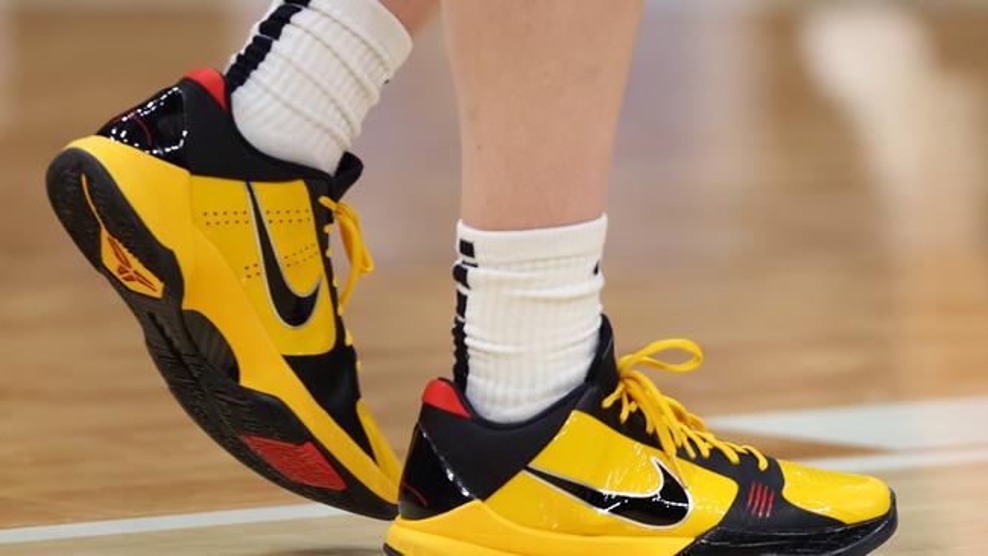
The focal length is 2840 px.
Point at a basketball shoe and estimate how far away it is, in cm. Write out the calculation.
Pixel: (233, 286)
Endpoints: (129, 113), (379, 517)
Apparent span = sqrt((379 - 129)**2 + (517 - 113)**2) = 475 px
Physical span ~ 27.7 cm
Distance = focal length * physical span / apparent span = 2840 * 27.7 / 475 = 165.6 cm
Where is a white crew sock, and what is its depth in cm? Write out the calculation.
Pixel: (526, 315)
Endpoints: (499, 421), (549, 228)
Apparent span = sqrt((549 - 499)**2 + (421 - 228)**2) = 199 px
Physical span ~ 11.2 cm
Distance = focal length * physical span / apparent span = 2840 * 11.2 / 199 = 159.8 cm
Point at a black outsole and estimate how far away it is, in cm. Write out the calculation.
Pixel: (178, 344)
Endpoints: (50, 164), (373, 517)
Apparent span = sqrt((373 - 50)**2 + (517 - 164)**2) = 478 px
Physical span ~ 27.6 cm
Distance = focal length * physical span / apparent span = 2840 * 27.6 / 478 = 164.0 cm
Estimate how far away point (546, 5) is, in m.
1.54
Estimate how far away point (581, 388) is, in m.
1.58
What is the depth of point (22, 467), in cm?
197.6
